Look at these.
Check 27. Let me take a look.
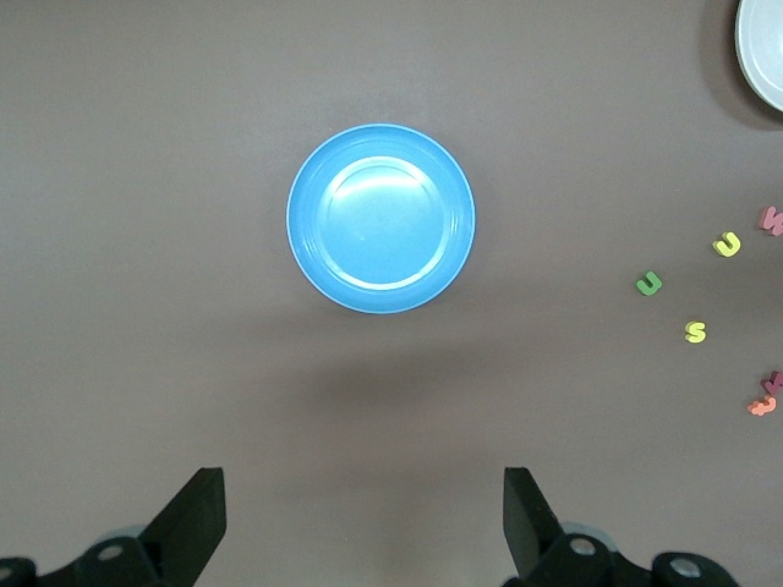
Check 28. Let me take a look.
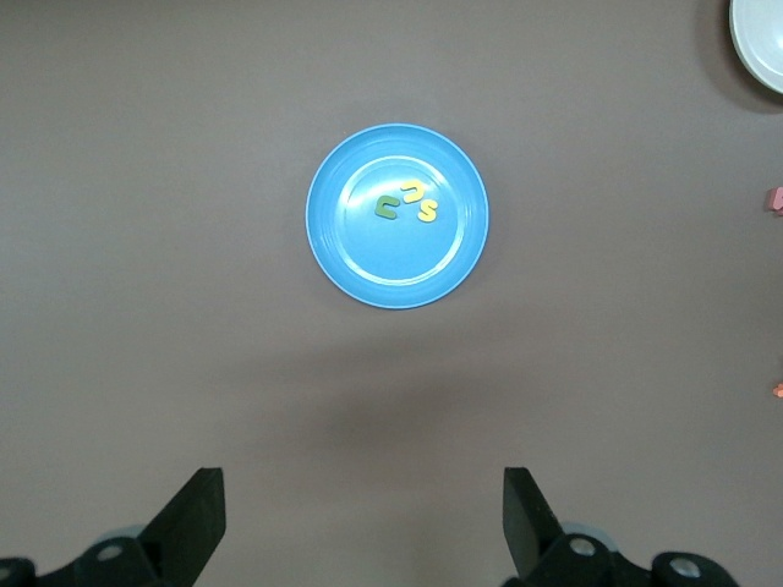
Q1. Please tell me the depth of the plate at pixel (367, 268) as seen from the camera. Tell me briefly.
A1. Measured from the camera, the plate at pixel (367, 268) is 0.533 metres away.

